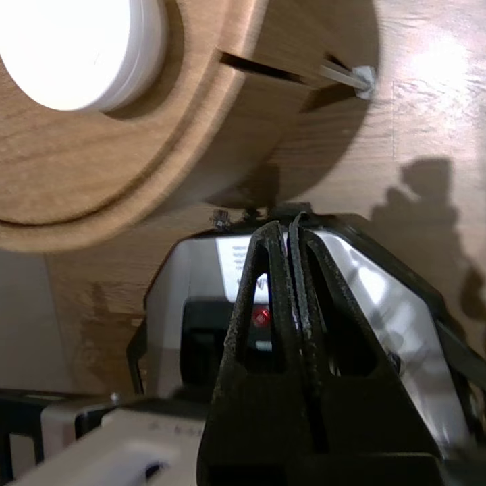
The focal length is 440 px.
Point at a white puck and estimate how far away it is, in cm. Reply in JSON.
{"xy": [79, 46], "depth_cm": 19.9}
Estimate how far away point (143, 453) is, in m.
0.425
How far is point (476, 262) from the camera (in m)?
0.768
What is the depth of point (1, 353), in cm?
104.3
